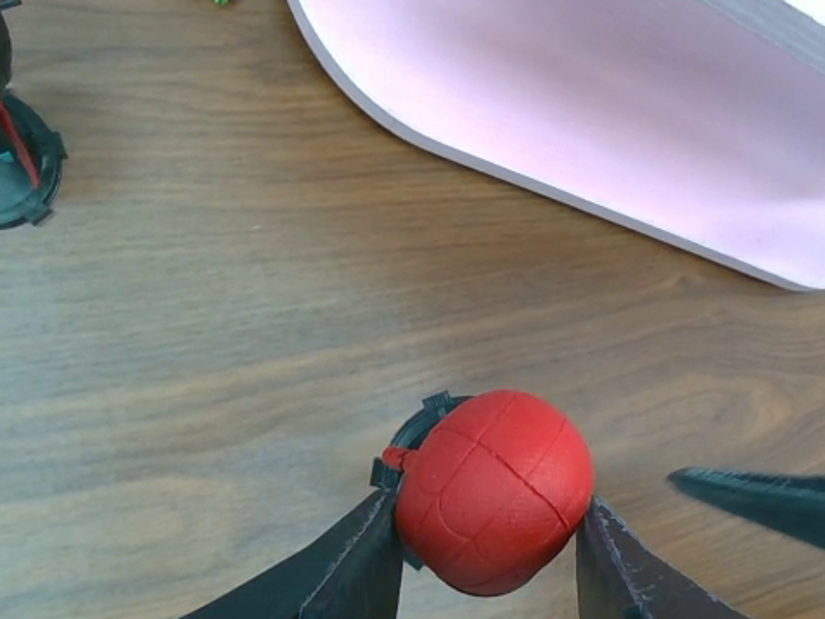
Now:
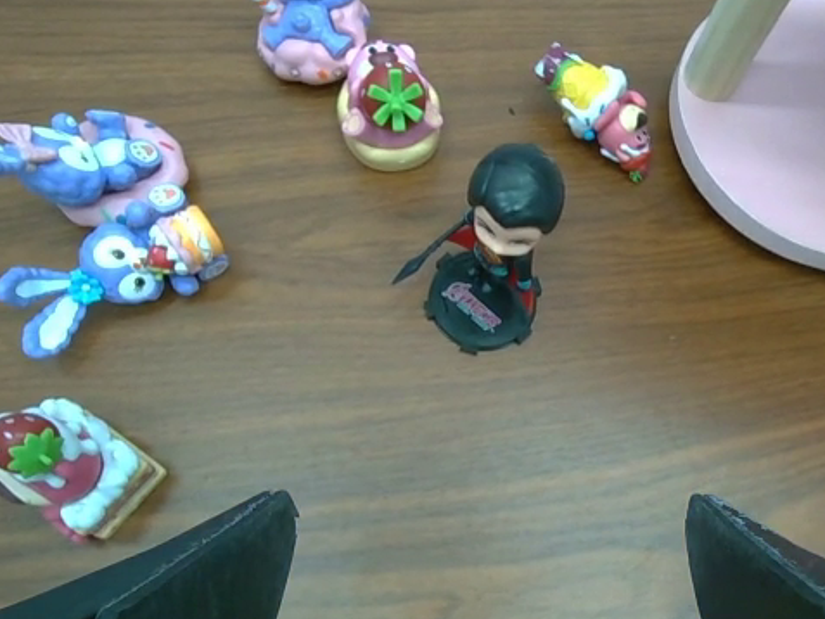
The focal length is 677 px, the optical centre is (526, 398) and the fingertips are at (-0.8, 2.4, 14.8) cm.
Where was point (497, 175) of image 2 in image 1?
out of view
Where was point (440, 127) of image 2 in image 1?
out of view
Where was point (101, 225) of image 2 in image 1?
out of view
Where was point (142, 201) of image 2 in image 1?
out of view
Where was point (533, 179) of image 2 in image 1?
out of view
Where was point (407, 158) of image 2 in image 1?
out of view
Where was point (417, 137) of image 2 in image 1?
out of view
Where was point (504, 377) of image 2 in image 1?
[11, 269]
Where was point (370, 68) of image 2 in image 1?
out of view
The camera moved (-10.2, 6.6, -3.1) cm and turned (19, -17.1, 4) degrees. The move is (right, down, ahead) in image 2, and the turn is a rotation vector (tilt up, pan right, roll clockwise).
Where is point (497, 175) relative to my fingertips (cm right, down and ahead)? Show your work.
Match in image 1: out of view, so can't triangulate
Estimated depth: about 25.8 cm
Right of the camera = (x - centre x) * depth / focal length = (497 - 526) * 25.8 / 677 = -1.1 cm
Down from the camera = (y - centre y) * depth / focal length = (175 - 398) * 25.8 / 677 = -8.5 cm
From the fingertips = (right, down, depth) - fingertips = (-1.1, -8.5, 25.8) - (-0.8, 2.4, 14.8) = (-0.3, -10.9, 11.0) cm
Between the fingers? no
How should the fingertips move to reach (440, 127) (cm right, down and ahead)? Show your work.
Match in image 1: out of view, so can't triangulate
Estimated depth: about 34.5 cm
Right of the camera = (x - centre x) * depth / focal length = (440 - 526) * 34.5 / 677 = -4.4 cm
Down from the camera = (y - centre y) * depth / focal length = (127 - 398) * 34.5 / 677 = -13.8 cm
From the fingertips = (right, down, depth) - fingertips = (-4.4, -13.8, 34.5) - (-0.8, 2.4, 14.8) = (-3.6, -16.2, 19.7) cm
Between the fingers? no
